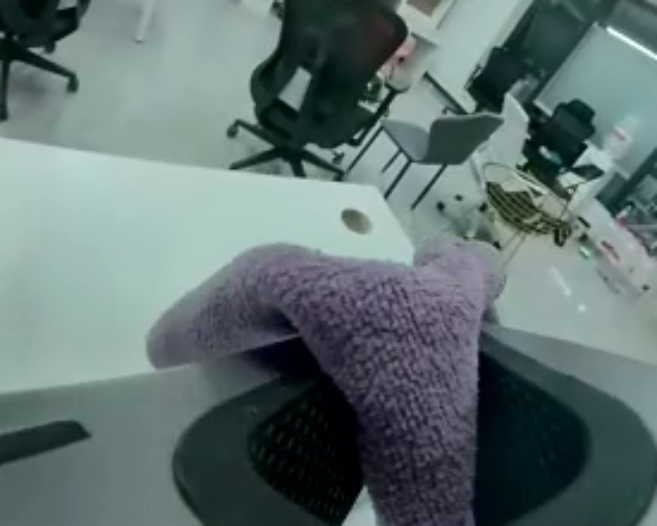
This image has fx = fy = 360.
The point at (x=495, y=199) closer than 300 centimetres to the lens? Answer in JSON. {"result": true}
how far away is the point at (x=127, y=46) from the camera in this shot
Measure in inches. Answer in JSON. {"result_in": 75.2}
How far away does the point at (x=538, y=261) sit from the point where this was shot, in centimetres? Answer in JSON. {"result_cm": 251.9}
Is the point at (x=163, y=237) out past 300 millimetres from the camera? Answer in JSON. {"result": true}
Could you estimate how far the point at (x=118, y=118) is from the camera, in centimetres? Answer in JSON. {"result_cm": 154.5}
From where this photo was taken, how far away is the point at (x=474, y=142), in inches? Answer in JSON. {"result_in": 64.7}
